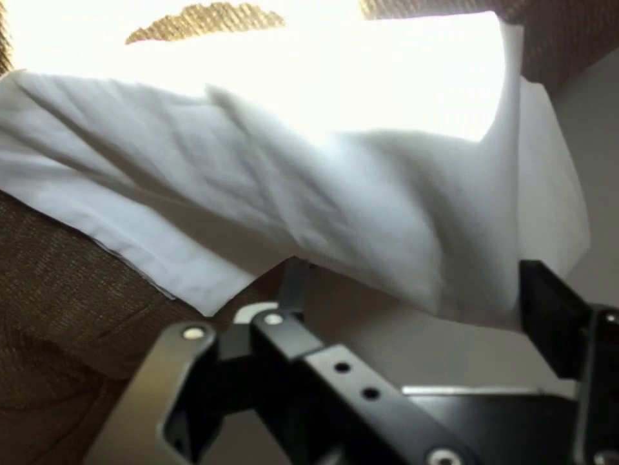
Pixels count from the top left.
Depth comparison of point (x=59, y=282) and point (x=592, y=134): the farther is point (x=592, y=134).
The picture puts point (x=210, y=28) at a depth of 0.241 m.
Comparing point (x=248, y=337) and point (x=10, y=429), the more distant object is point (x=10, y=429).
